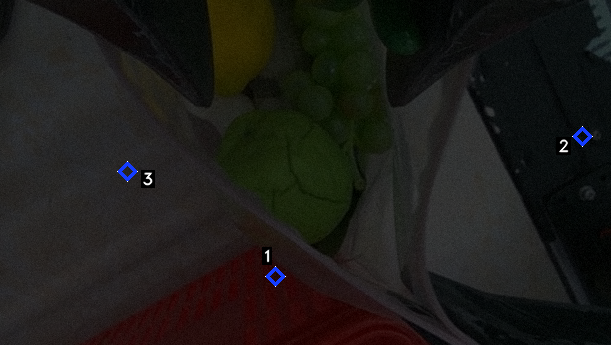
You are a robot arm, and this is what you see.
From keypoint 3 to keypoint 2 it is 403 millimetres.
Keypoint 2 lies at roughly 476 millimetres from the camera.
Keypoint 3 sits 449 millimetres from the camera.
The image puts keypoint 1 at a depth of 365 millimetres.
